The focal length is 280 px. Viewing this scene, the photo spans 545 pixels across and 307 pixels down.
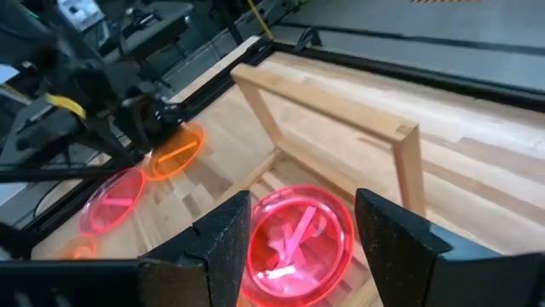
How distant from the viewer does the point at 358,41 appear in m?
2.308

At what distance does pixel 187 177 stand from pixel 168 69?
337.2 centimetres

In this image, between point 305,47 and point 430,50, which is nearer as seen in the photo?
point 305,47

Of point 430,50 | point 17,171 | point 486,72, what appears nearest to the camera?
point 17,171

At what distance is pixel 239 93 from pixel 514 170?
21.27 inches

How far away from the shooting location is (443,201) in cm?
31.5

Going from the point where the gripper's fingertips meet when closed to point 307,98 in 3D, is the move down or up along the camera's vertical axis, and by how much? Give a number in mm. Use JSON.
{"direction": "up", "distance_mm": 70}

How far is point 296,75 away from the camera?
62.7 centimetres

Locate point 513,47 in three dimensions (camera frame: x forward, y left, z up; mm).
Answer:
(1589, -1362, 620)

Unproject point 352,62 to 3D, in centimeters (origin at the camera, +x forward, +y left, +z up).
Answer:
(55.2, -15.0, 18.3)

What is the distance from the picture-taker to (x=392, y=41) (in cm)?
211.3

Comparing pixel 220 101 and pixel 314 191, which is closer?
pixel 314 191

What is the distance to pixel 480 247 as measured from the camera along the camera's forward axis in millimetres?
62

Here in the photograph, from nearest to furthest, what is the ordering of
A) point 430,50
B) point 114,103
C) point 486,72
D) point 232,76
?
point 232,76 < point 114,103 < point 486,72 < point 430,50

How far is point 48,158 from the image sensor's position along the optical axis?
2.786 ft

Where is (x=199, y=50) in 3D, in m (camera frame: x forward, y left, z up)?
(3.546, 1.009, 1.332)

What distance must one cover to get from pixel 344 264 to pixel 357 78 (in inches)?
13.98

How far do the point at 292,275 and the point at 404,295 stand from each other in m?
0.274

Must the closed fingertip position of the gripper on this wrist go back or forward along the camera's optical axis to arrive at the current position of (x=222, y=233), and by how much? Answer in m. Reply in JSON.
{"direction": "back", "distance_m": 0.038}

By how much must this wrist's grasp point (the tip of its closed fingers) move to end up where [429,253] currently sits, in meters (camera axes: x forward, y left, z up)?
(-0.049, -0.023, -0.003)

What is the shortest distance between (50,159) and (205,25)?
2.995m

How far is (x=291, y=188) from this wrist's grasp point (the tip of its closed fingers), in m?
0.284

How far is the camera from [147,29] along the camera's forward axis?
0.919 m

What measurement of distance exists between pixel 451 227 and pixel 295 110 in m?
0.333

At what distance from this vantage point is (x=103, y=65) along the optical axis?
0.360 meters

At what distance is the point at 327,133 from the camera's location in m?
0.465

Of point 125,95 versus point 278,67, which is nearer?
point 125,95
